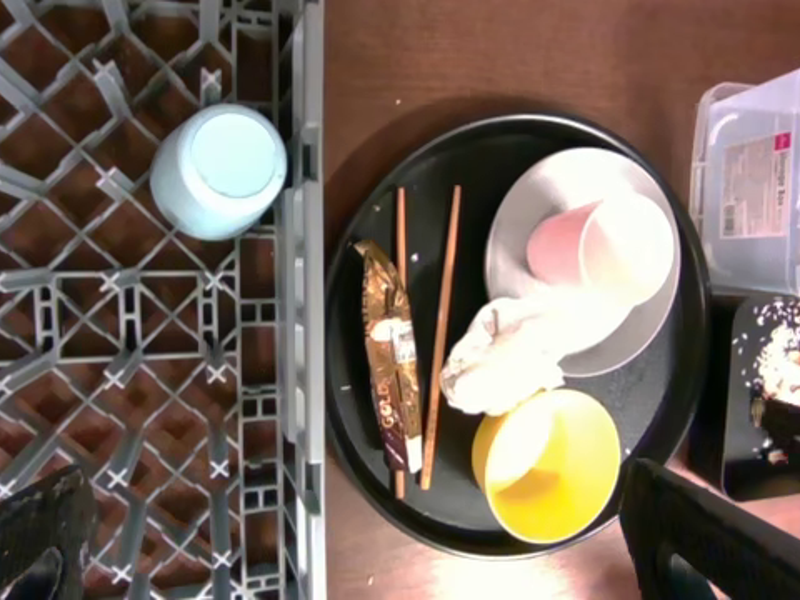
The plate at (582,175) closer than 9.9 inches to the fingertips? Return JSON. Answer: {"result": false}
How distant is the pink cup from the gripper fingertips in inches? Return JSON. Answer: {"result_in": 12.7}
